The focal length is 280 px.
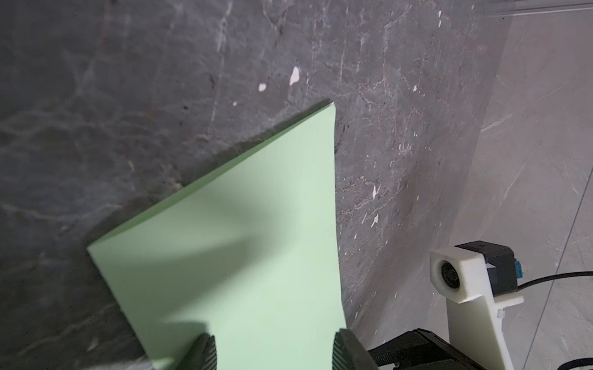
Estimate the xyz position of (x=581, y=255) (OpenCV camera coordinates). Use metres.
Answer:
(0.522, 0.123, 0.568)

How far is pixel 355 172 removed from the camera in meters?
0.158

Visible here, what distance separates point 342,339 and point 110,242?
2.80 inches

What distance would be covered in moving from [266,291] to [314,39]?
0.297 feet

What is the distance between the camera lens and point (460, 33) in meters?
0.272

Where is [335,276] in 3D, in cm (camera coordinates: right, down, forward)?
(2.2, 5.0, 16.7)

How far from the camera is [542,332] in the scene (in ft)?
1.955

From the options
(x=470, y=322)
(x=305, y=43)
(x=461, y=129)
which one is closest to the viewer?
(x=305, y=43)

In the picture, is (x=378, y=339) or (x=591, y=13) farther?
(x=591, y=13)

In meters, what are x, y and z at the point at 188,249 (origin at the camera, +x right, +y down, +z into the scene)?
(-0.031, 0.017, 0.078)

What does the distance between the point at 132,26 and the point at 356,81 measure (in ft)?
0.329

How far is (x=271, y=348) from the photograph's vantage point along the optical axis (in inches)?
4.94

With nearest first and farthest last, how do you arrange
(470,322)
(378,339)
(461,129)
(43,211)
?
1. (43,211)
2. (470,322)
3. (378,339)
4. (461,129)

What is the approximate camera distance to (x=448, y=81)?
279mm

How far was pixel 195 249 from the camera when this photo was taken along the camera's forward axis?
0.263 ft

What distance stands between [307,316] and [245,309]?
0.053 metres

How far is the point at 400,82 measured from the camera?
0.180m

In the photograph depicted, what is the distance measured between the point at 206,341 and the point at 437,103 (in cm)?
26.2

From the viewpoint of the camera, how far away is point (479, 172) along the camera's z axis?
2.136ft

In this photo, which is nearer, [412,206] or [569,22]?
[412,206]

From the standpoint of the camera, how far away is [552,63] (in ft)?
1.906

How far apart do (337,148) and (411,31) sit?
9.2cm

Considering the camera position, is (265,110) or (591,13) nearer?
(265,110)
